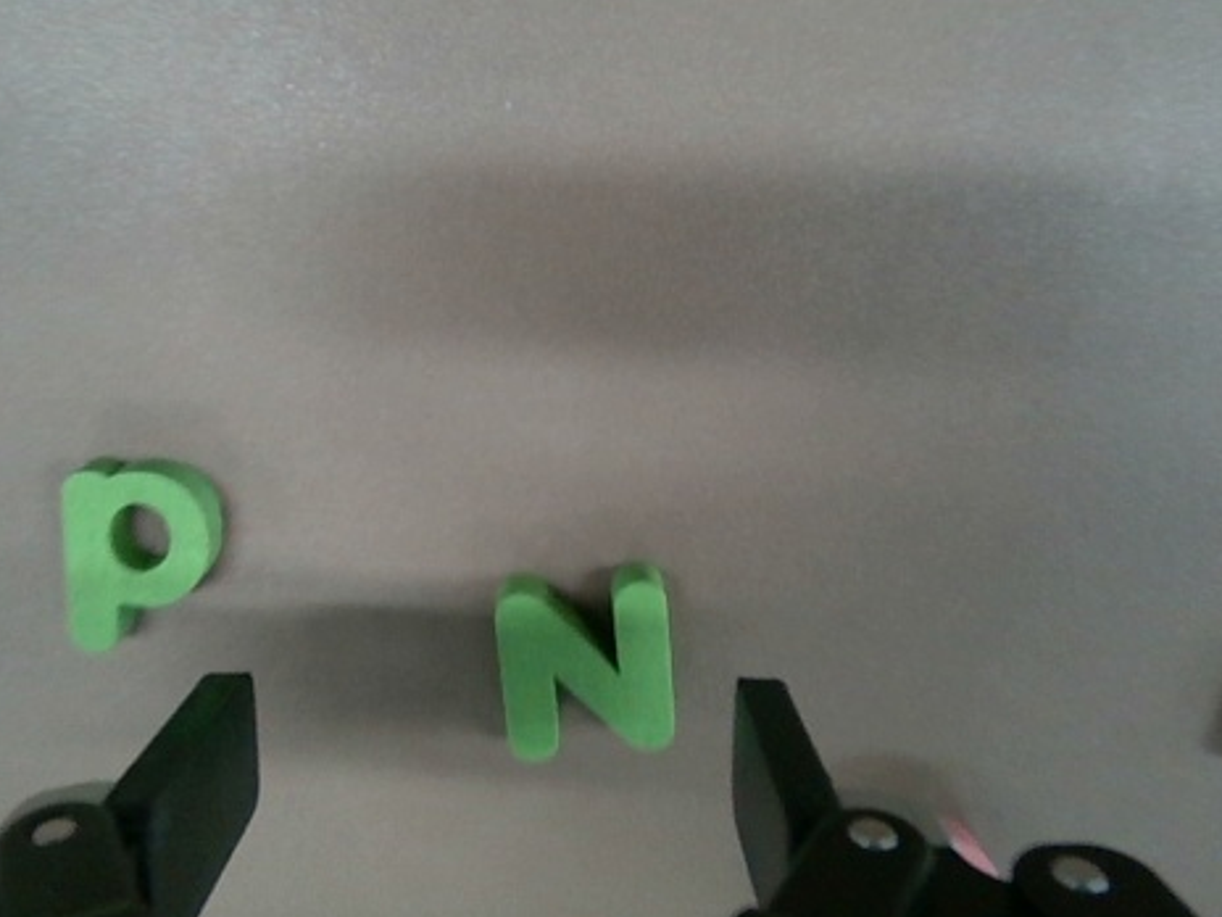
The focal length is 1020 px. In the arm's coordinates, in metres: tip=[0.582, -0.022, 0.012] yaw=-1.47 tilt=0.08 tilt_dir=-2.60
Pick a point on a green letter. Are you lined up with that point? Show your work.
Green letter: at (551, 652)
Where the gripper would land: (494, 709)
Gap right in the image ≈ 0.010 m
Gap up in the image ≈ 0.011 m
Image right, in the arm's axes = (cos(yaw), sin(yaw)) = (cos(-1.47), sin(-1.47)) = (0.101, -0.995)
Image up, in the arm's axes = (-sin(yaw), cos(yaw)) = (0.995, 0.101)
Move = gap right × image right + gap up × image up = 0.010 × (0.101, -0.995) + 0.011 × (0.995, 0.101) = (0.012, -0.009) m
New position = tip + move = (0.582, -0.022) + (0.012, -0.009) = (0.594, -0.031) m
Distance to move = √(0.012² + (-0.009)²) = 0.015 m
Lined up (within 0.02 m)? 0.015 < 0.02, so yes
